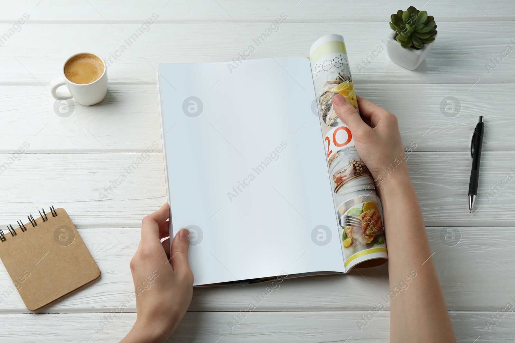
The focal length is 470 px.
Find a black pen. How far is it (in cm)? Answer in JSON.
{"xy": [476, 162], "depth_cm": 65.2}
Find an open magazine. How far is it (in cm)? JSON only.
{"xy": [268, 168], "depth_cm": 62.3}
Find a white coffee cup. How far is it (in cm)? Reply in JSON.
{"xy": [79, 89], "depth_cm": 63.4}
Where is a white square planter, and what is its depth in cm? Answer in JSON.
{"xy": [407, 53], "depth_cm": 69.6}
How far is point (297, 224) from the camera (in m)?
0.59
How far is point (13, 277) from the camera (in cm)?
57.2
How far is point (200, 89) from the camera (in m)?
0.66
